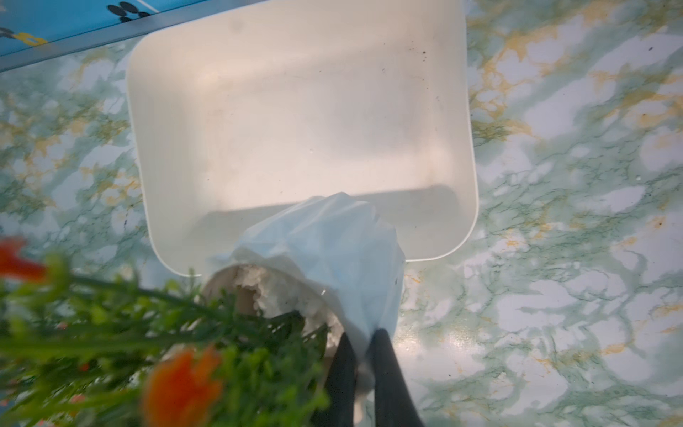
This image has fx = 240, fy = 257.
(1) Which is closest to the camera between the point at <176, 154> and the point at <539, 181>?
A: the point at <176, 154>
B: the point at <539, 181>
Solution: B
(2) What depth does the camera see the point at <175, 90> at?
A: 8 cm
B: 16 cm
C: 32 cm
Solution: C
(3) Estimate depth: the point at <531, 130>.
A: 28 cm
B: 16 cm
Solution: A
